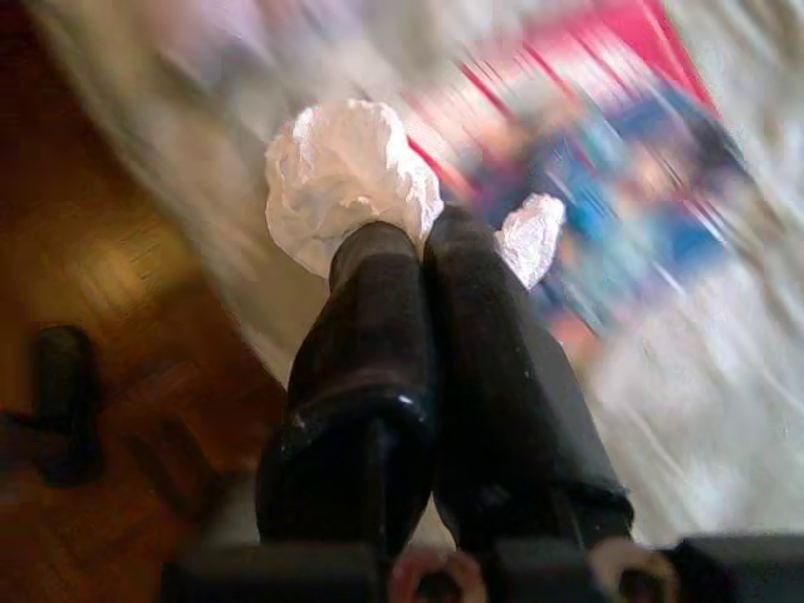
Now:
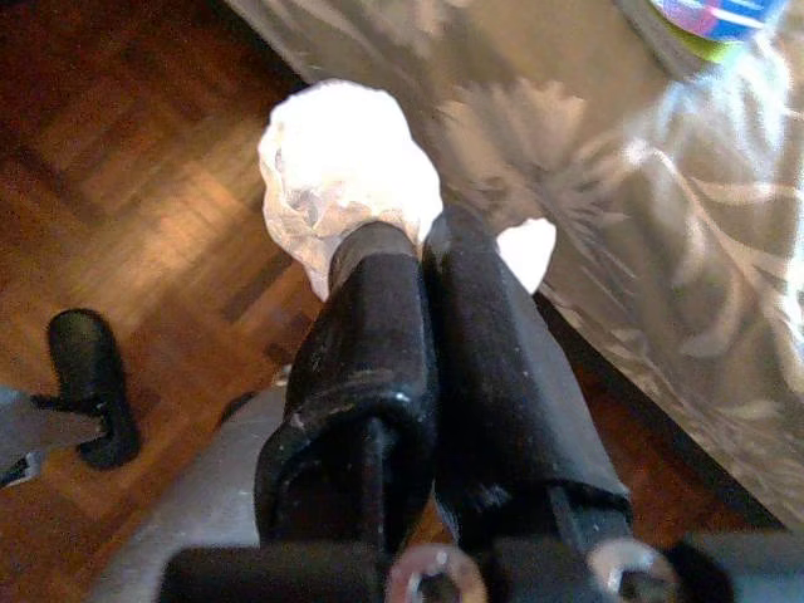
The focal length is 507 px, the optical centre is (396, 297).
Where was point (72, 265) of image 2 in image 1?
out of view
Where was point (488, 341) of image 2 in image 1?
on the gripper
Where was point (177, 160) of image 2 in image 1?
[89, 234]
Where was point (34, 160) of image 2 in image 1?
out of view
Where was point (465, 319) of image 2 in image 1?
on the gripper
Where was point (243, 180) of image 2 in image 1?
[148, 268]
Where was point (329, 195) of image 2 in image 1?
moved
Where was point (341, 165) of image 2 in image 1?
moved
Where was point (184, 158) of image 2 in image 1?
[95, 234]
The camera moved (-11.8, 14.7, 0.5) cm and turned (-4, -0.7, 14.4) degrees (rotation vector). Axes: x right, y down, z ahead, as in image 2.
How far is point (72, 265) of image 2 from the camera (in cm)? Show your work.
Match in image 1: out of view, so can't triangulate
Depth by eye: about 63.0 cm
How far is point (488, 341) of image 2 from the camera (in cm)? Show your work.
Match in image 1: it moves with the camera, so can't triangulate
Depth by eye: about 5.9 cm
